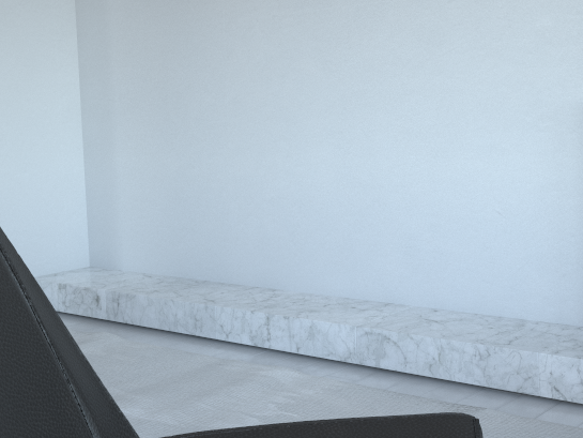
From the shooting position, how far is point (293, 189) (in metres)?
3.94

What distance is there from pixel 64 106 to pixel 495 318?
7.92ft

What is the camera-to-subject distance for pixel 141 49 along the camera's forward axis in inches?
174

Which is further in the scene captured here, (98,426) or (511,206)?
(511,206)

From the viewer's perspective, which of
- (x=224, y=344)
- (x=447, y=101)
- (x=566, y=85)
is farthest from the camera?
(x=224, y=344)

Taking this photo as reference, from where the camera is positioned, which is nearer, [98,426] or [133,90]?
[98,426]

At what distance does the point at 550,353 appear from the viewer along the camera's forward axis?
9.55 feet

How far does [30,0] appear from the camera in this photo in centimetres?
446

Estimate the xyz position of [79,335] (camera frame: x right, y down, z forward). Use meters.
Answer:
(-0.89, 0.49, 3.98)

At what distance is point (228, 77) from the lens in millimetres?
4090

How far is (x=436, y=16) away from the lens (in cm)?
343

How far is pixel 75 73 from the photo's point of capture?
4692mm

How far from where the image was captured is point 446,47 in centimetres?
342

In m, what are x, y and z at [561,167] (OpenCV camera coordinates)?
(0.90, -0.17, 3.21)

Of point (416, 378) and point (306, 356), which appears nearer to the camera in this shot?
point (416, 378)

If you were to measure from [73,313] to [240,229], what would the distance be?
2.91ft

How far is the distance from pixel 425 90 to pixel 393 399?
3.83 feet

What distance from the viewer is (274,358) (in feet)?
11.6

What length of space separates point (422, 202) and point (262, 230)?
0.80 m

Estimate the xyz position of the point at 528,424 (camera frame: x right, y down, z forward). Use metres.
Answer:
(0.67, 0.58, 2.74)

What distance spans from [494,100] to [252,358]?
128 centimetres

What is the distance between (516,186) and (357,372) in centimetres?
85

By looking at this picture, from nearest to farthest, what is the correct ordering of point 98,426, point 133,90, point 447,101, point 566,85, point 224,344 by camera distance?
point 98,426
point 566,85
point 447,101
point 224,344
point 133,90
